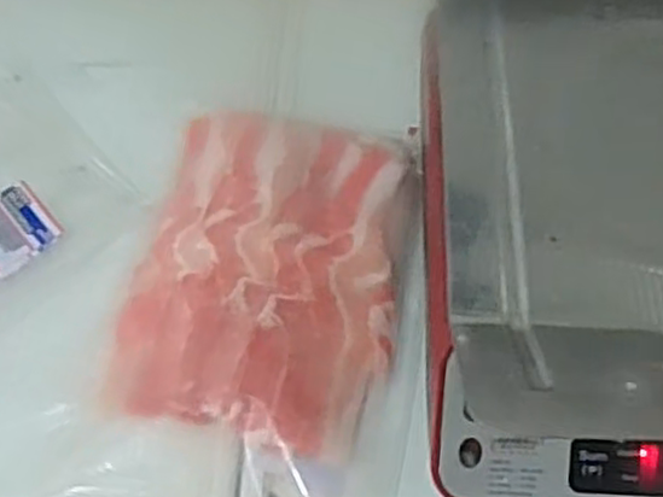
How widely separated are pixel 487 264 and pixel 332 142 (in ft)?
0.577

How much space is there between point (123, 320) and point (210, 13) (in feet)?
0.826

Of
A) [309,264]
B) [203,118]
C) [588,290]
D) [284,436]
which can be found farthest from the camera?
[203,118]

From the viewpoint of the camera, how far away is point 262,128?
564mm

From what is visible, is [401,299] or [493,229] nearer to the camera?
[493,229]

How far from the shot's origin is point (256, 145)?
0.552 metres

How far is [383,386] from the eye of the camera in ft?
1.575

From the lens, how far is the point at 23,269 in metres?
0.514

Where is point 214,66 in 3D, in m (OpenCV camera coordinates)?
(-0.084, -0.130, 0.596)

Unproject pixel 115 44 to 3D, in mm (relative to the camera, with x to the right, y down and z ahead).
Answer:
(-155, -147, 601)

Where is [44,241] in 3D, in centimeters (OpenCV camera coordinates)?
(-18.0, -0.4, 52.4)

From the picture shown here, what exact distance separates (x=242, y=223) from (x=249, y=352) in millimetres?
85

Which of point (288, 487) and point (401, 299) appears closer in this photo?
point (288, 487)

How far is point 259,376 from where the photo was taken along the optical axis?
18.11 inches

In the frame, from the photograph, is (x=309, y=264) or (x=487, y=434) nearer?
(x=487, y=434)

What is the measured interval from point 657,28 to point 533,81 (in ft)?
0.293

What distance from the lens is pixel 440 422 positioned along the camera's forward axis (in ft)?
1.369

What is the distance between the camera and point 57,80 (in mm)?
593

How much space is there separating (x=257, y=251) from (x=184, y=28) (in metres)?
0.206

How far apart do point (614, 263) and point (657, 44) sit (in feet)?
0.534

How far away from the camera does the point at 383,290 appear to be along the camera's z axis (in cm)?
50.1

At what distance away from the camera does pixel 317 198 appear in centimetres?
52.4

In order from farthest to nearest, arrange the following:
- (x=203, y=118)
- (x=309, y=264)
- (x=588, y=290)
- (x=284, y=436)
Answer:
1. (x=203, y=118)
2. (x=309, y=264)
3. (x=284, y=436)
4. (x=588, y=290)
